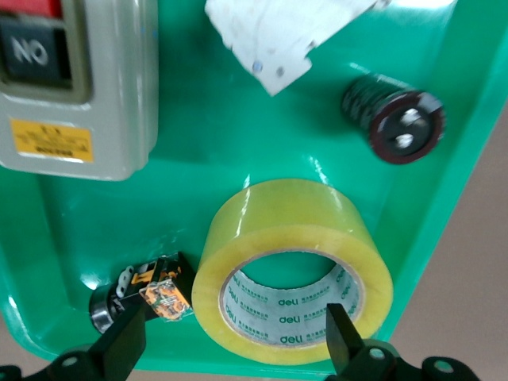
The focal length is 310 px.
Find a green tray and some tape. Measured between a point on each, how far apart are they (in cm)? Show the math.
Green tray: at (71, 232), depth ~ 20.6 cm
Tape: at (268, 325), depth ~ 20.1 cm
Difference in the image plane ~ 14.6 cm
Depth difference = 20.6 - 20.1 = 0.5 cm
Straight-line distance = sqrt(difference in the image plane**2 + depth difference**2) = sqrt(14.6**2 + 0.5**2) = 14.6 cm
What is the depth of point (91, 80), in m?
0.113
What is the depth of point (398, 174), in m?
0.187
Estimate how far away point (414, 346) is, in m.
0.269
